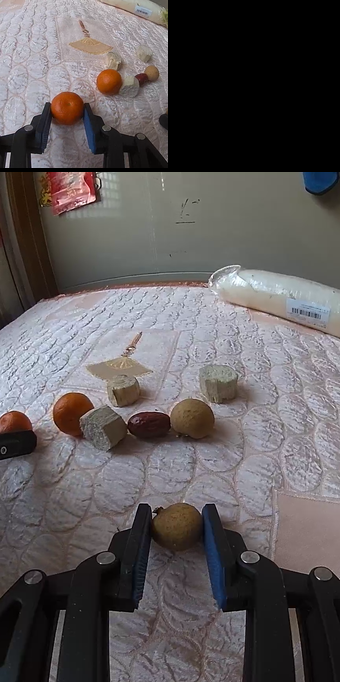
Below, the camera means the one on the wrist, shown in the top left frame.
how far is the quilted bedspread at <23, 61> from the embroidered fan at <91, 45> in real life
(Unit: centimeters) Around 11.5 cm, point to point.
Can I get the width of the mandarin at <68, 108>? (Unit: centimeters) About 3.2 cm.
